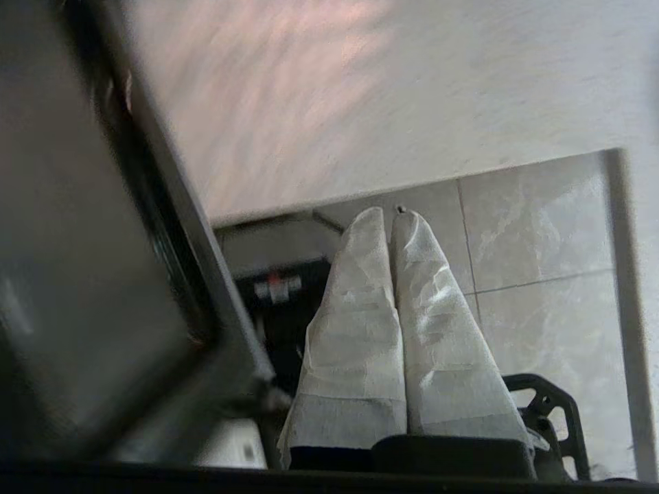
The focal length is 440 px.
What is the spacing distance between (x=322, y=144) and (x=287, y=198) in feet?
0.177

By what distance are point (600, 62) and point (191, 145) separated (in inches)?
13.40

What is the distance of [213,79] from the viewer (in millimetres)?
364

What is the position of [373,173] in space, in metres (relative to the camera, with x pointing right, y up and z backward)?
(0.036, 0.062, -0.372)

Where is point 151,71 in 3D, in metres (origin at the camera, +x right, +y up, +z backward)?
(-0.146, 0.144, -0.366)

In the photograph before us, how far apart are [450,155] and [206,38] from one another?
0.220 metres

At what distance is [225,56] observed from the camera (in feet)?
1.182

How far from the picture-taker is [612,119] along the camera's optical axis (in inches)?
14.03

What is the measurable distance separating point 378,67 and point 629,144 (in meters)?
0.219

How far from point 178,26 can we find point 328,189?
17.7 cm

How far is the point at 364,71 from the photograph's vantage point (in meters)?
0.357

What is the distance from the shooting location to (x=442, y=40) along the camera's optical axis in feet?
1.152

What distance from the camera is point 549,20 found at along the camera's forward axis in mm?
345

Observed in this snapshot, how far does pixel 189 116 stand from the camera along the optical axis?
37.0 centimetres

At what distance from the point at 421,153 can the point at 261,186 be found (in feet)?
0.448

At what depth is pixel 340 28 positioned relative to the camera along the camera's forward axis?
0.352 metres

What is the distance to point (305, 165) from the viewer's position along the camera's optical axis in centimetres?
37.1

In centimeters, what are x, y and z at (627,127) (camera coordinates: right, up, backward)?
(24.7, 9.9, -35.8)
